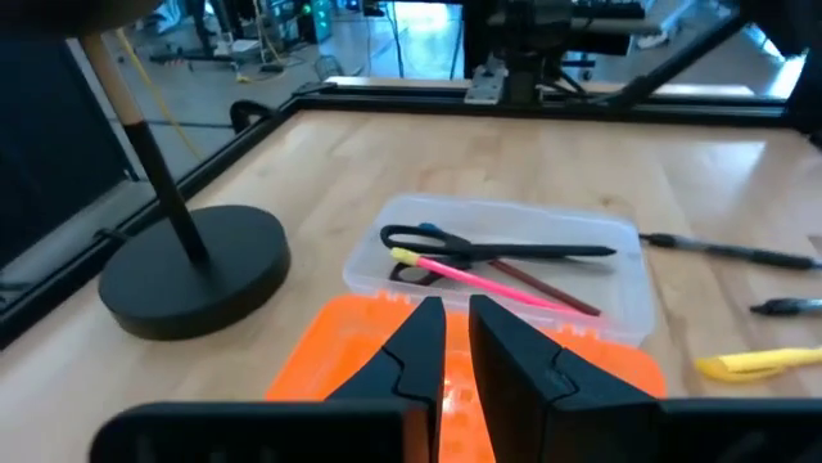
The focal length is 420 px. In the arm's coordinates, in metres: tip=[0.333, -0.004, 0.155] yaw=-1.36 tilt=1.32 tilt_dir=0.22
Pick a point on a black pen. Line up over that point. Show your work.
Black pen: pixel (768, 257)
Where the gripper would land: below the image
Error right in the image ≈ 0.287 m
Error up in the image ≈ 0.199 m
Image right, in the arm's axes = (cos(yaw), sin(yaw)) = (cos(-1.36), sin(-1.36)) = (0.209, -0.978)
Image up, in the arm's axes = (-sin(yaw), cos(yaw)) = (0.978, 0.209)
Move = error right × image right + error up × image up = 0.287 × (0.209, -0.978) + 0.199 × (0.978, 0.209) = (0.255, -0.239) m
Target = tip + move = (0.333, -0.004) + (0.255, -0.239) = (0.588, -0.243) m
Length of the move = √(0.255² + (-0.239)²) = 0.349 m
Lined up before the move (within 0.02 m)? 0.349 ≥ 0.02, so no
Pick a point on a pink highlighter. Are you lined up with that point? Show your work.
Pink highlighter: pixel (409, 257)
Where the gripper would land: below the image
Error right in the image ≈ -0.018 m
Error up in the image ≈ 0.197 m
Image right, in the arm's axes = (cos(yaw), sin(yaw)) = (cos(-1.36), sin(-1.36)) = (0.209, -0.978)
Image up, in the arm's axes = (-sin(yaw), cos(yaw)) = (0.978, 0.209)
Move = error right × image right + error up × image up = -0.018 × (0.209, -0.978) + 0.197 × (0.978, 0.209) = (0.189, 0.059) m
Target = tip + move = (0.333, -0.004) + (0.189, 0.059) = (0.522, 0.055) m
Length of the move = √(0.189² + 0.059²) = 0.198 m
Lined up (within 0.02 m)? 0.198 ≥ 0.02, so no
